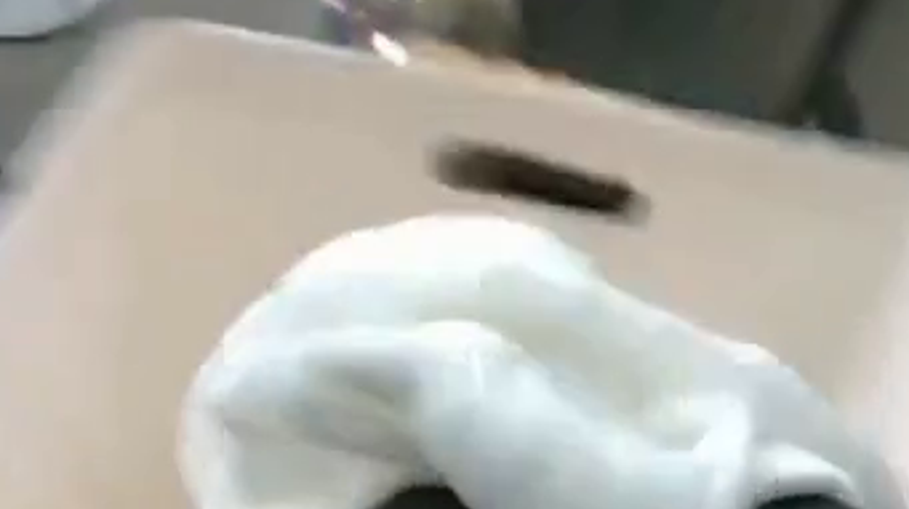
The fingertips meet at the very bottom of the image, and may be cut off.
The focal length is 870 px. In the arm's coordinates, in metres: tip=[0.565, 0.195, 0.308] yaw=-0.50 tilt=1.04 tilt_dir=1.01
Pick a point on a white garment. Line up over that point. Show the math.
White garment: pixel (523, 398)
Where the gripper would land: (609, 491)
Offset right in the picture ~ -0.012 m
Offset up in the picture ~ -0.002 m
Picture right, in the arm's axes = (cos(yaw), sin(yaw)) = (cos(-0.50), sin(-0.50)) = (0.878, -0.479)
Picture up, in the arm's axes = (-sin(yaw), cos(yaw)) = (0.479, 0.878)
Move = offset right * picture right + offset up * picture up = -0.012 * (0.878, -0.479) + (-0.002) * (0.479, 0.878) = (-0.011, 0.004) m
Target = tip + move = (0.565, 0.195) + (-0.011, 0.004) = (0.554, 0.199) m
Length of the move = sqrt((-0.011)**2 + 0.004**2) = 0.012 m
Lined up to begin with (within 0.02 m)? 0.012 < 0.02, so yes
